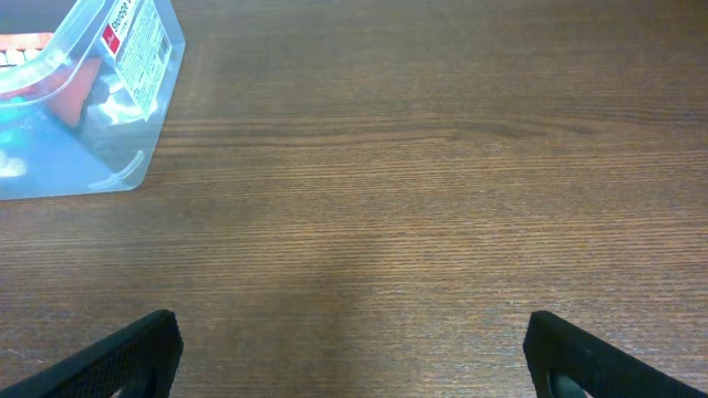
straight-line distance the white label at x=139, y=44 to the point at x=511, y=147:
10 in
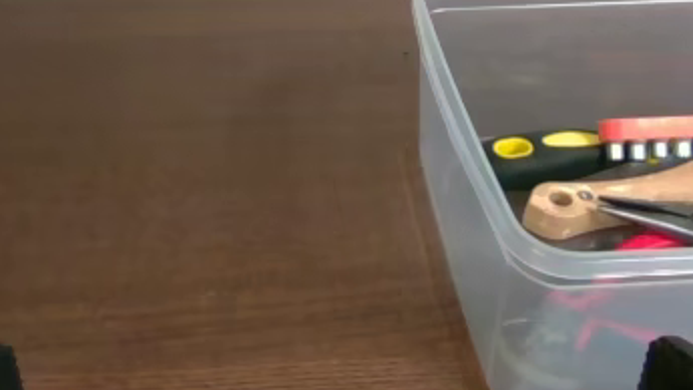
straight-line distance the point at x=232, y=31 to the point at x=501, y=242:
13 in
